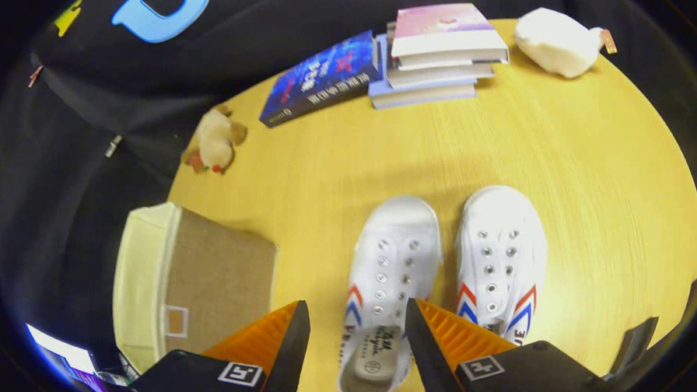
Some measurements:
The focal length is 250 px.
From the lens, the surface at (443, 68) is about 29.3cm away.
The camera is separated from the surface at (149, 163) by 91.2cm.
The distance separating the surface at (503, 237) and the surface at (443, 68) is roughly 26.5cm.
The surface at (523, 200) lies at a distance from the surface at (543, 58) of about 28.8cm.
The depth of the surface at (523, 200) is 19.8cm.
